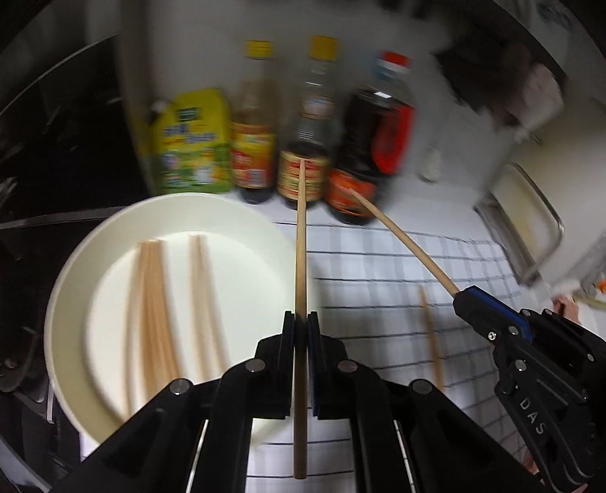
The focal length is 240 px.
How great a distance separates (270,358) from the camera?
0.275ft

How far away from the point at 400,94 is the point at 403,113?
3.1 cm

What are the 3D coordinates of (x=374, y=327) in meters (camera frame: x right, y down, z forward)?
(0.087, 0.097, 0.274)

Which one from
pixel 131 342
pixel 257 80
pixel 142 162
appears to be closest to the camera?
pixel 131 342

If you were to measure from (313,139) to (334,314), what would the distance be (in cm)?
22.4

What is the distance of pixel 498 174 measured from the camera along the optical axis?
394 mm

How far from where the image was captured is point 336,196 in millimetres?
351

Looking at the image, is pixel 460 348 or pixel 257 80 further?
pixel 460 348

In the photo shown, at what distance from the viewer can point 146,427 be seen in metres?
0.04

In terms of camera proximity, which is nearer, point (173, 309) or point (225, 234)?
point (173, 309)

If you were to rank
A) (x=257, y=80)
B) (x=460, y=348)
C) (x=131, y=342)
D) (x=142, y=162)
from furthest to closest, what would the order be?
(x=142, y=162) > (x=460, y=348) > (x=257, y=80) > (x=131, y=342)

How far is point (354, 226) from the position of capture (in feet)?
1.13

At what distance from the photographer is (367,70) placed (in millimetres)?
269

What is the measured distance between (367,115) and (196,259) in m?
0.27

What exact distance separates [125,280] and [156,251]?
0.186ft

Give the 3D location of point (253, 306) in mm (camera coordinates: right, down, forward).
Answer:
(-52, 63, 249)

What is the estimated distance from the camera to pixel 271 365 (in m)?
0.08

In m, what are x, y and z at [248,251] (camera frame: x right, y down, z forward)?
(-0.066, 0.006, 0.289)

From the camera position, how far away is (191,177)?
1.163ft

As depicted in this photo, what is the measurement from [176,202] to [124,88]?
0.585 feet

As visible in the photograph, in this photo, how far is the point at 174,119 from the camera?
0.30 meters

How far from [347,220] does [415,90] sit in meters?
0.25

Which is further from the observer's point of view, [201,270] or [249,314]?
[201,270]
